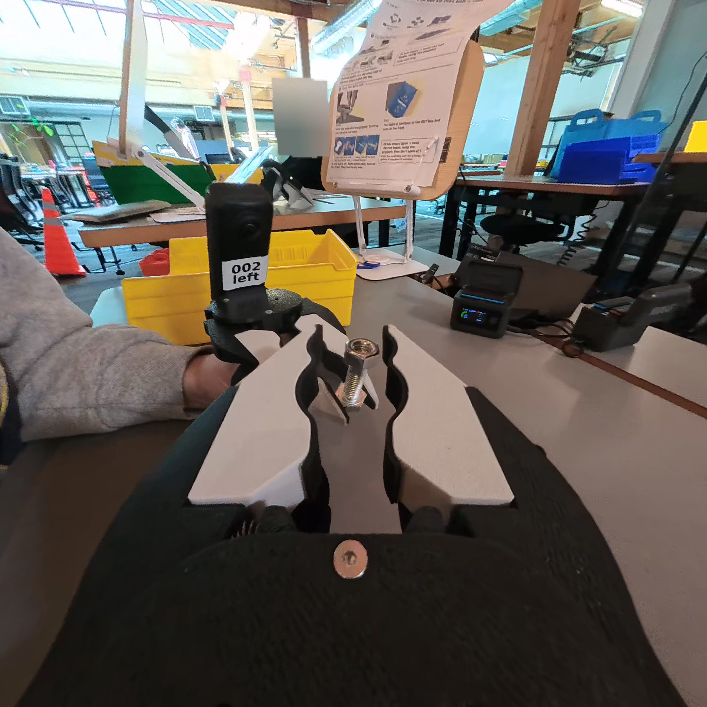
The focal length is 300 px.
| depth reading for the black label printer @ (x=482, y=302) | 40.2 cm |
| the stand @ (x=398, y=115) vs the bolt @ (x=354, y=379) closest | the bolt |
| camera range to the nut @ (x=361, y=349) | 14.9 cm |
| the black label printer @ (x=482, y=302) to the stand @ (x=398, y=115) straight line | 42.9 cm |
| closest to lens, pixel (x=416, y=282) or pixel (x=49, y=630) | pixel (x=49, y=630) |
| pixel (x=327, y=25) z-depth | 481.7 cm |
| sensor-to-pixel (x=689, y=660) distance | 14.9 cm |
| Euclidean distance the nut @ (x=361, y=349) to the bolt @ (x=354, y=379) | 1.7 cm |
